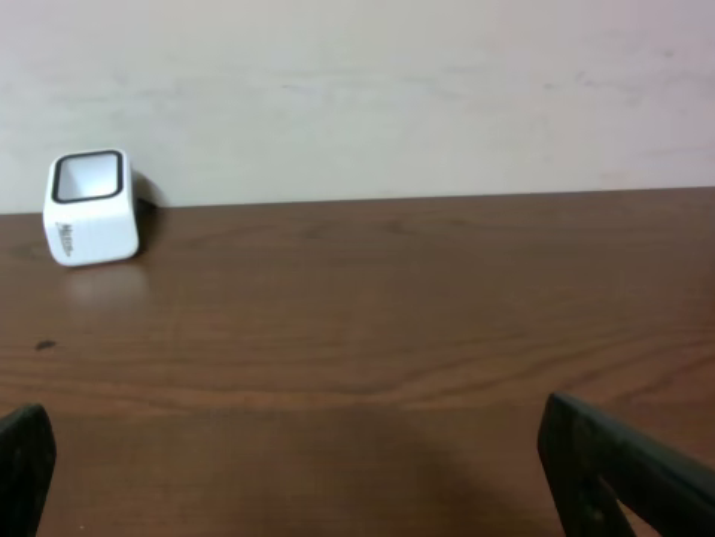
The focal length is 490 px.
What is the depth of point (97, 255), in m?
0.486
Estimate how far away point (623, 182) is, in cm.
58.0
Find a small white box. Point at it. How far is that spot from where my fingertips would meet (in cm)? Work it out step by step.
Where the fingertips would meet: at (286, 444), depth ~ 9.5 cm
Small white box: at (88, 203), depth ~ 47.1 cm
Ahead = object depth - fingertip depth = 47.1 - 9.5 = 37.6 cm
Right of the fingertips ~ -19.4 cm
Down from the fingertips ~ -9.6 cm
Total distance = sqrt(ahead**2 + right**2 + down**2) = sqrt(37.6**2 + (-19.4)**2 + (-9.6)**2) = 43.4 cm
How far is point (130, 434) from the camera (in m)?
0.308
